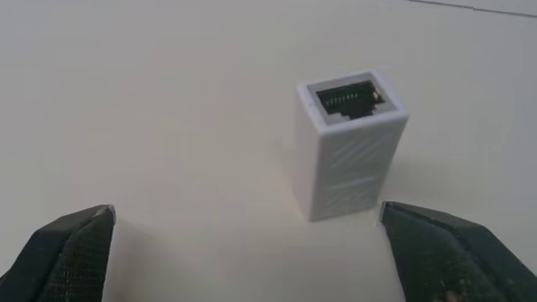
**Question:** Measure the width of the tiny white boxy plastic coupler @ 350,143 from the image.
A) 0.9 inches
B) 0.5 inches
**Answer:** A)

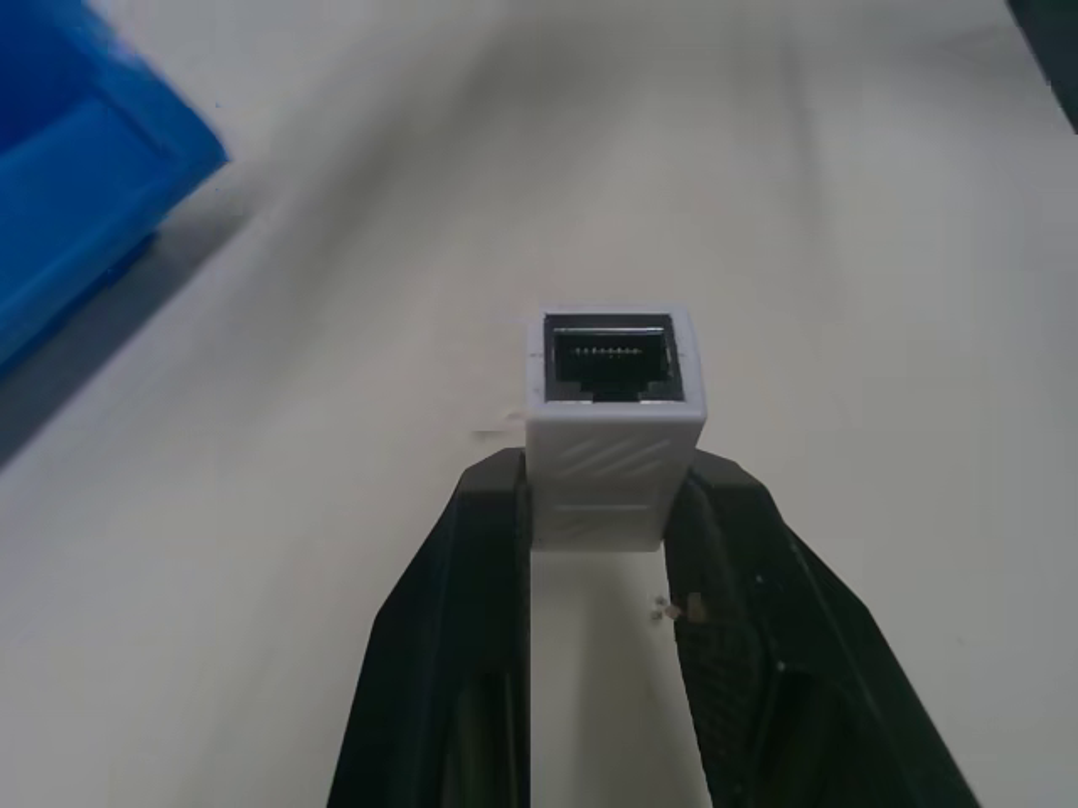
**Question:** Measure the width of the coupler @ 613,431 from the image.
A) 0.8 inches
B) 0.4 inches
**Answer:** A)

